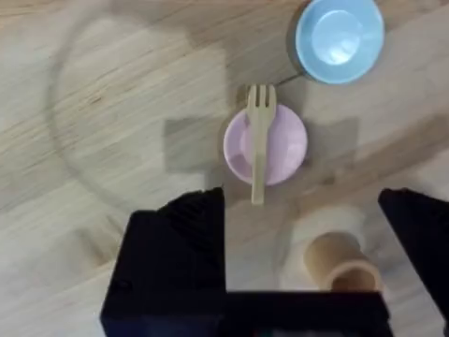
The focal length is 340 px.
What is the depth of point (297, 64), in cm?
30.5
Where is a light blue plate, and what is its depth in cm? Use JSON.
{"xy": [340, 37], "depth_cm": 30.4}
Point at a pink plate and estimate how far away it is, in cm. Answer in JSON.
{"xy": [285, 149], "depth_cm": 32.7}
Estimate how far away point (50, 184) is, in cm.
32.0
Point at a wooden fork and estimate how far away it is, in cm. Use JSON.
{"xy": [258, 140], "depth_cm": 31.2}
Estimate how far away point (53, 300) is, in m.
0.353
